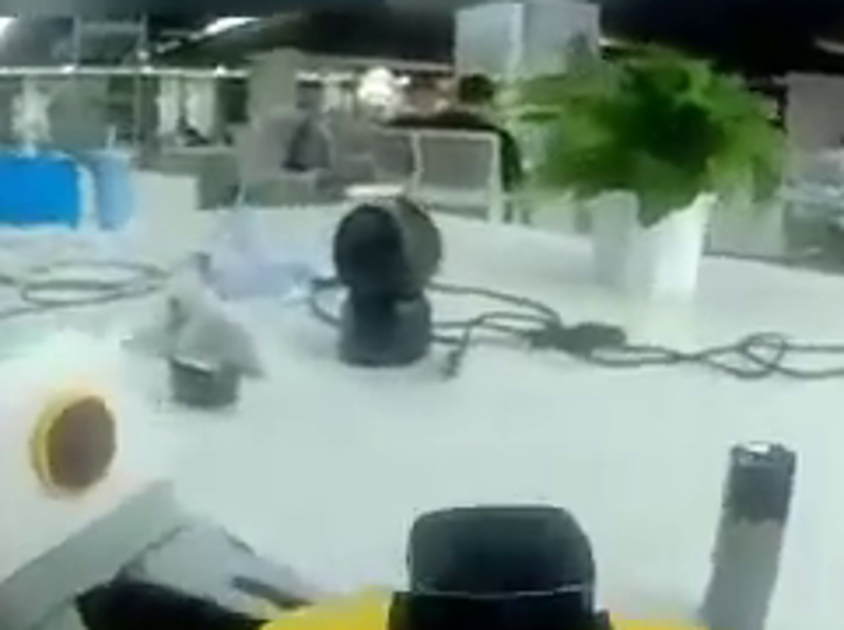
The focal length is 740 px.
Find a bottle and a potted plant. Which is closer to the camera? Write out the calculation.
Bottle: at (758, 488), depth: about 25.6 cm
Potted plant: at (642, 131), depth: about 85.9 cm
Depths: 25.6 < 85.9
Answer: bottle
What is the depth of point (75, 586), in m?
0.151
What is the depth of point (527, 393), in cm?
56.4
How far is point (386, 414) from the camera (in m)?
0.502
